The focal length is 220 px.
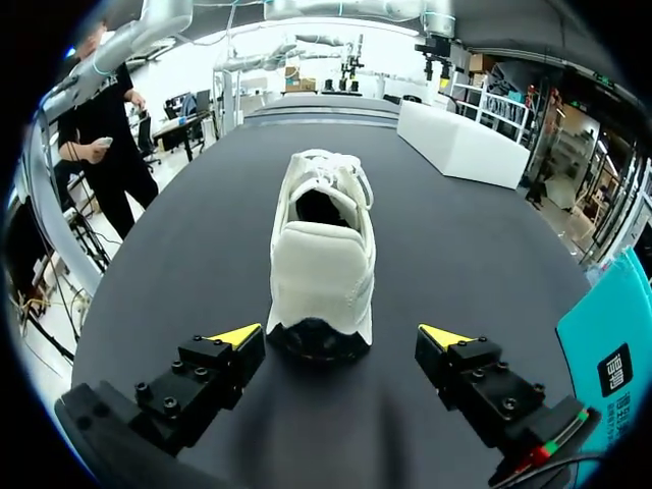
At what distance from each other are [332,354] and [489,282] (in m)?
0.220

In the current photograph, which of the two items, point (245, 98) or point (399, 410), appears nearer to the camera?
point (399, 410)

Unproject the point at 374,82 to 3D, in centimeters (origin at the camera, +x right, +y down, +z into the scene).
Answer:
(58.5, -299.3, 289.6)

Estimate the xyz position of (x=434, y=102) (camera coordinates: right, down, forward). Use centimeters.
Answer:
(155.2, -247.5, 269.0)

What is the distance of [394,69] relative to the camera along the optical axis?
2.708 metres

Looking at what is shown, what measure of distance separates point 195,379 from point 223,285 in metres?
0.171

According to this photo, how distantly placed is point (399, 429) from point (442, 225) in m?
0.286

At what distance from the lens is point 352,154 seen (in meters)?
0.492

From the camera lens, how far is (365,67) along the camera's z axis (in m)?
2.710

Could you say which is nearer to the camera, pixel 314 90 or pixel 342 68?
pixel 342 68

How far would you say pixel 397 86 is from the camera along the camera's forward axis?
2925 mm

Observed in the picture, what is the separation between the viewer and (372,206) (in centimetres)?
32.9

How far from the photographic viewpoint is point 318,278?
10.6 centimetres

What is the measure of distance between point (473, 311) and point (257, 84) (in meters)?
4.833

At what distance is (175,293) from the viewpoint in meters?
0.189

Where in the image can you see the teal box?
(611,351)

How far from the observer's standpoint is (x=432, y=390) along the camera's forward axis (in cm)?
14.3

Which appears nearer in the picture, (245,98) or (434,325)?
(434,325)

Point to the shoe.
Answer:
(319, 256)
